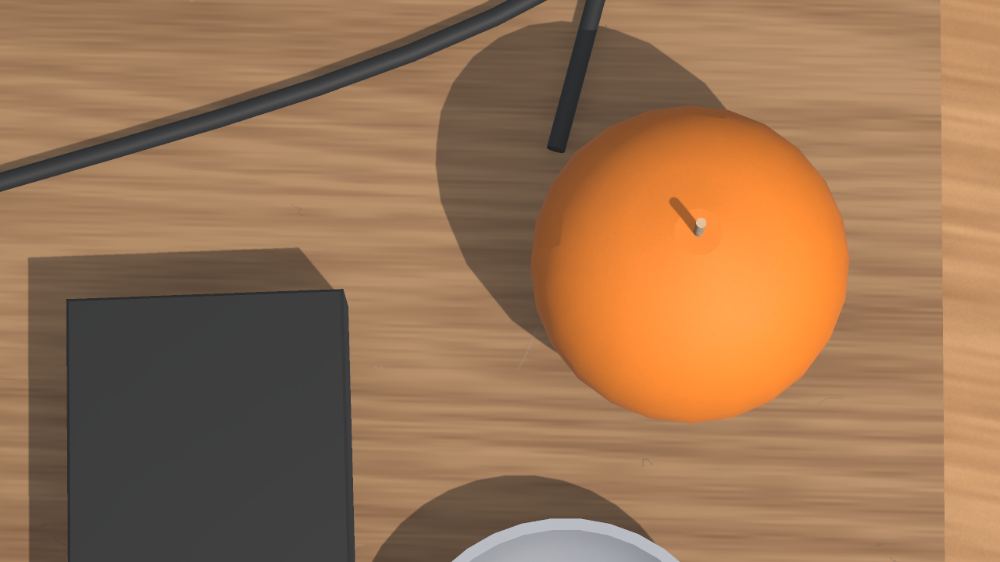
does the surface at 329,81 sit further than 35cm away from the lens
Answer yes or no. -> Yes.
What's the distance to the surface at 848,48 from the camera position? -> 78.7cm.
What is the depth value of the surface at 535,289? -> 72.9cm.
How far is the surface at 619,249 from where the picture was taken? -> 70.1cm.
How far is the surface at 280,549 from where the picture was taken? -> 73.3cm.
Next, the distance between the surface at 280,549 and the surface at 243,67. -> 14.0cm.
How much distance separates the camera from the surface at 243,67? -> 78.6cm.
